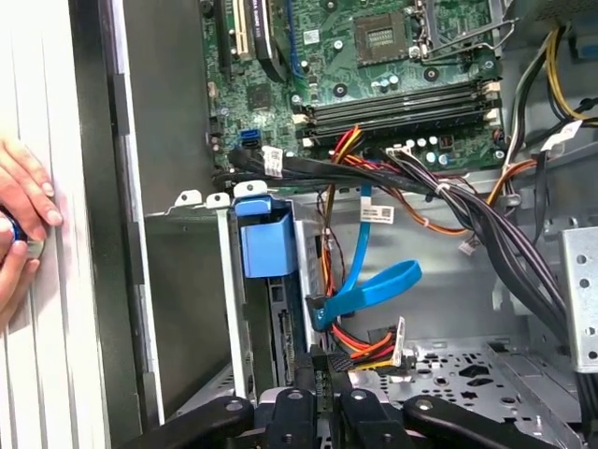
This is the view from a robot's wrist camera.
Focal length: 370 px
<question>Which is nearer to us in this shot, the surface at [259, 80] or the surface at [178, 224]?</question>
<answer>surface at [178, 224]</answer>
<question>Which has more distance from the camera: the surface at [100, 52] or the surface at [596, 253]?</question>
<answer>surface at [100, 52]</answer>
<question>Please tell me the depth of the surface at [224, 427] as seen from the camera. (in m) Leave out the unit.</question>
<answer>0.099</answer>
<question>distance the surface at [596, 253] and the surface at [224, 427]
(in m) Leave out the unit.</question>
<answer>0.159</answer>
<question>hey which is further back, the surface at [395, 434] or the surface at [564, 410]</question>
<answer>surface at [564, 410]</answer>
<question>What is the direct line distance between the surface at [395, 434] and the surface at [100, 52] (m)? Leave out the unit.</question>
<answer>0.207</answer>
<question>Tell me how far it is between the surface at [178, 224] and the surface at [259, 80]. (in m) Leave out the unit.</question>
<answer>0.154</answer>
